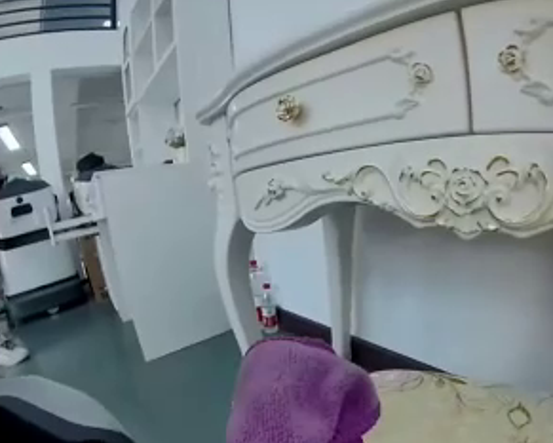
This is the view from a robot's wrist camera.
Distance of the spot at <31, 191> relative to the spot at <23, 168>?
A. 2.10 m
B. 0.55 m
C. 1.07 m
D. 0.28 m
C. 1.07 m
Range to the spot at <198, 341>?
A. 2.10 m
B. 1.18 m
B. 1.18 m
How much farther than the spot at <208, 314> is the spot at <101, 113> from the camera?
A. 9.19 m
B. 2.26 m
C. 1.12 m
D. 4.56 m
B. 2.26 m
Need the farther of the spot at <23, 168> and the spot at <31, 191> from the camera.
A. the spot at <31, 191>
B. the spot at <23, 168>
B. the spot at <23, 168>
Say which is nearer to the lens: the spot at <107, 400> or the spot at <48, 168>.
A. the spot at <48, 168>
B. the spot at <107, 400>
B. the spot at <107, 400>
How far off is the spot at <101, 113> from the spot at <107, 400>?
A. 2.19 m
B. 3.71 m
B. 3.71 m
